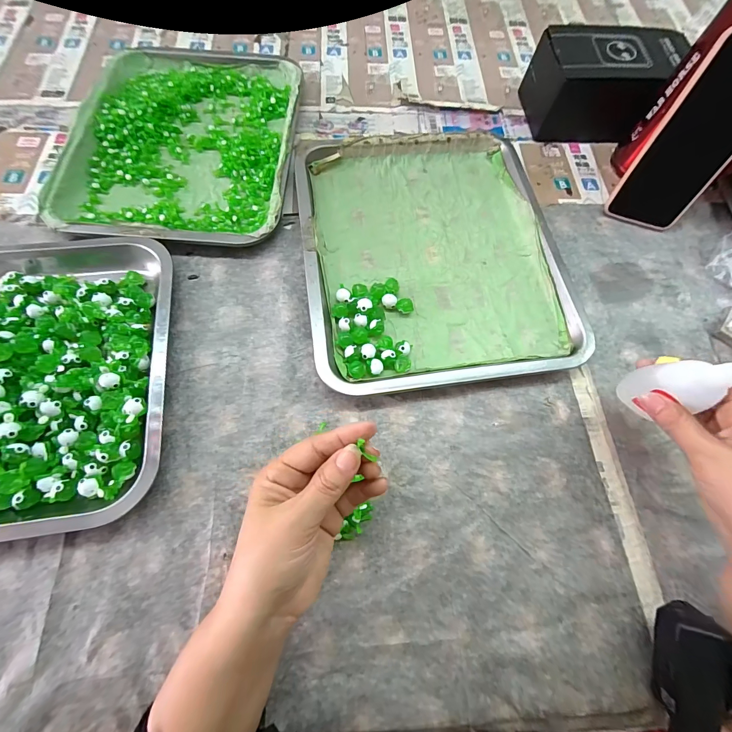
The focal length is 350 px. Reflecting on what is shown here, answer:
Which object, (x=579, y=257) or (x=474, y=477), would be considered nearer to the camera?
(x=474, y=477)

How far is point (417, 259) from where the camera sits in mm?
372

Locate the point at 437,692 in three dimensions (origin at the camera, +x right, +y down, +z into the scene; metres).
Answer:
(0.049, 0.226, 0.239)

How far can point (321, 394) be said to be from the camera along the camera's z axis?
315mm

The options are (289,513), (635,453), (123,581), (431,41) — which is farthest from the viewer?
(431,41)

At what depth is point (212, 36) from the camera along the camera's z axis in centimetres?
49.2

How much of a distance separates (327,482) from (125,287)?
0.282m

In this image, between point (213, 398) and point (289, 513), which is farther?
point (213, 398)

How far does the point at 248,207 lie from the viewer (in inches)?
14.93

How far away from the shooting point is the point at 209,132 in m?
0.415

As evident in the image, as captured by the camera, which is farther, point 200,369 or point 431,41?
point 431,41

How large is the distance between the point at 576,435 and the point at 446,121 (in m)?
0.420

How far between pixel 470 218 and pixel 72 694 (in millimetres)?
523

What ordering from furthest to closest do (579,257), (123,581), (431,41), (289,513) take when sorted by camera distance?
(431,41) → (579,257) → (123,581) → (289,513)

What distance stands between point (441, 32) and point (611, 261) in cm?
43.8

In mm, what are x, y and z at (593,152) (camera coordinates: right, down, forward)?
(296, -278, 449)

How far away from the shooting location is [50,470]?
0.865ft

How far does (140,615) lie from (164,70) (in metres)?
0.607

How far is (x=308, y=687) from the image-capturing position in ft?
0.770

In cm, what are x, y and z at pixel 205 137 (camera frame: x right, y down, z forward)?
(-19.0, -27.1, 41.0)

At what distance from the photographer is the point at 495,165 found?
42.1 centimetres

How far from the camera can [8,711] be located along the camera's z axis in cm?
22.1

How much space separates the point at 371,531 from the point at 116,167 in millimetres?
470
